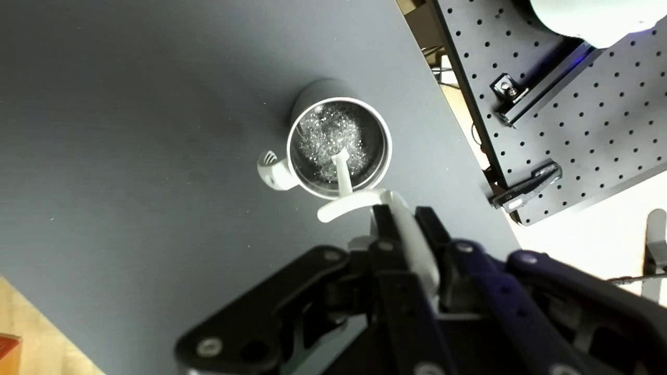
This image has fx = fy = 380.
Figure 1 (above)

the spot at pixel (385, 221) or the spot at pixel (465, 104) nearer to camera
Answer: the spot at pixel (385, 221)
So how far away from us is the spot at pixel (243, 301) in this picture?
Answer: 9.8 cm
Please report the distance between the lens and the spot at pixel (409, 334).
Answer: 7.9 cm
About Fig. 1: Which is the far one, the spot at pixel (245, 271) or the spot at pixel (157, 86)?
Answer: the spot at pixel (245, 271)
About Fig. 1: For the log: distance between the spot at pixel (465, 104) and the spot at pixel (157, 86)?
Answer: 42.9 cm
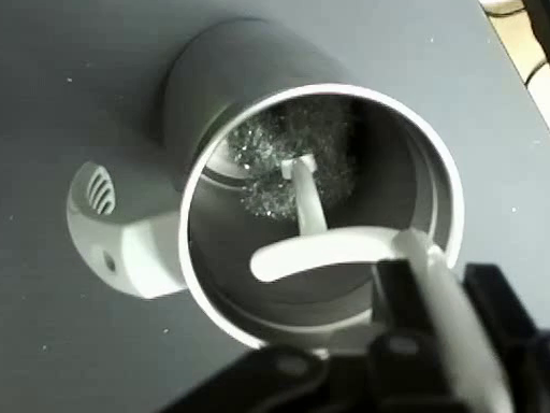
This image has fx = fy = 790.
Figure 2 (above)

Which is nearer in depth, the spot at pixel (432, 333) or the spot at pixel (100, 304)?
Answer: the spot at pixel (432, 333)
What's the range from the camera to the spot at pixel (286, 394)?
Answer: 11.2 cm
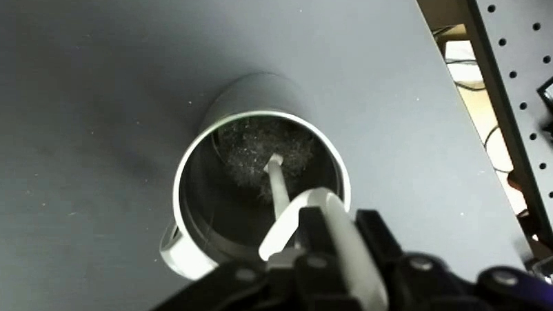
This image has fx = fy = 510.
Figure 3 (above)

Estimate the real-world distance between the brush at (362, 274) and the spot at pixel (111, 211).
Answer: 39.3 cm
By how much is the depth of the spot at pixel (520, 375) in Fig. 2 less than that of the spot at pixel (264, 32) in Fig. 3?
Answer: 31.7 cm
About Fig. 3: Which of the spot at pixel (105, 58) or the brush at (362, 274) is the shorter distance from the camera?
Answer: the brush at (362, 274)
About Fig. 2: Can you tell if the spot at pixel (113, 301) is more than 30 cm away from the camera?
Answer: yes
